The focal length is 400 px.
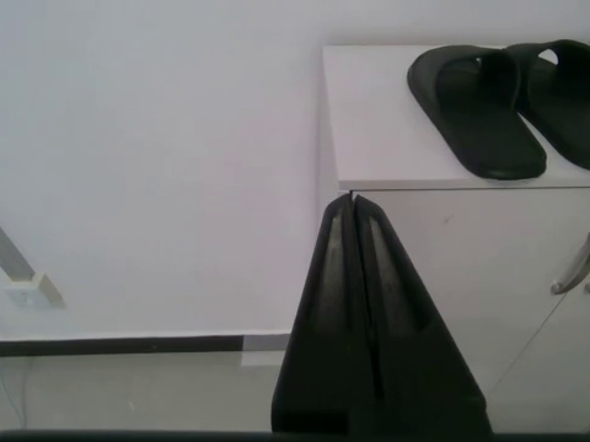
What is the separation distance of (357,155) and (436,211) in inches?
3.38

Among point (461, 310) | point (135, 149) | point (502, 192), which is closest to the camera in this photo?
point (502, 192)

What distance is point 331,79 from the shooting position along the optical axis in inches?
17.48

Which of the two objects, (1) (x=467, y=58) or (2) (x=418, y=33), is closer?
(1) (x=467, y=58)

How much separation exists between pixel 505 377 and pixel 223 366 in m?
0.71

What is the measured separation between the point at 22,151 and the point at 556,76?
0.77 m

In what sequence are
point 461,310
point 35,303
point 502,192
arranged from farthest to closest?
point 35,303 > point 461,310 > point 502,192

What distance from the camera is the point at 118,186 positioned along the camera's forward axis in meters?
0.71

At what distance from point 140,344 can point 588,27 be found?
1143mm

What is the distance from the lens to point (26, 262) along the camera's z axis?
845 mm

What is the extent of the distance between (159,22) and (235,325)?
72.4 cm

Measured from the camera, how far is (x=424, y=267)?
394 millimetres

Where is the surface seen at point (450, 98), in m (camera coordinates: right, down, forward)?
(0.150, -0.118, 0.376)

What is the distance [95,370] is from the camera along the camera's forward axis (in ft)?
3.49

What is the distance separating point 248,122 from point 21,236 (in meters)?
0.52

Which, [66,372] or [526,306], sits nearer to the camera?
[526,306]

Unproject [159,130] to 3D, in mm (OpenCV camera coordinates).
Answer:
(-214, -142, 644)

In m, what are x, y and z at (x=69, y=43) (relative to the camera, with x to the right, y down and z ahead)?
(-0.302, -0.239, 0.553)

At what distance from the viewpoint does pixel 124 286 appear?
90.7 centimetres

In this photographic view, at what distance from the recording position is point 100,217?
76.5cm

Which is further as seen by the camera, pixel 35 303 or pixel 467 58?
pixel 35 303

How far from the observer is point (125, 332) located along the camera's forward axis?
1032mm

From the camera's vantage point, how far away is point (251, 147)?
66.3cm
